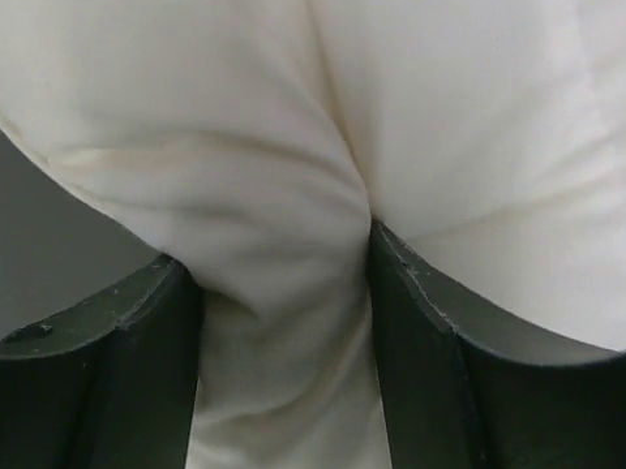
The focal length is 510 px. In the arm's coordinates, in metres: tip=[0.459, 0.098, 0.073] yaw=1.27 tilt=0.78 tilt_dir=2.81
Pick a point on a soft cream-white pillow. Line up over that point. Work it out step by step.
Soft cream-white pillow: at (254, 50)
Going straight down, the gripper lands at: (289, 235)
Gap right in the picture ≈ -0.010 m
Gap up in the picture ≈ 0.052 m
Picture right, in the arm's axes = (cos(yaw), sin(yaw)) = (cos(1.27), sin(1.27)) = (0.296, 0.955)
Picture up, in the arm's axes = (-sin(yaw), cos(yaw)) = (-0.955, 0.296)
Move = gap right · picture right + gap up · picture up = -0.010 · (0.296, 0.955) + 0.052 · (-0.955, 0.296) = (-0.053, 0.006) m
Target = tip + move = (0.459, 0.098) + (-0.053, 0.006) = (0.406, 0.104) m
Length of the move = √((-0.053)² + 0.006²) = 0.053 m
Lined up before the move (within 0.02 m)? 0.053 ≥ 0.02, so no
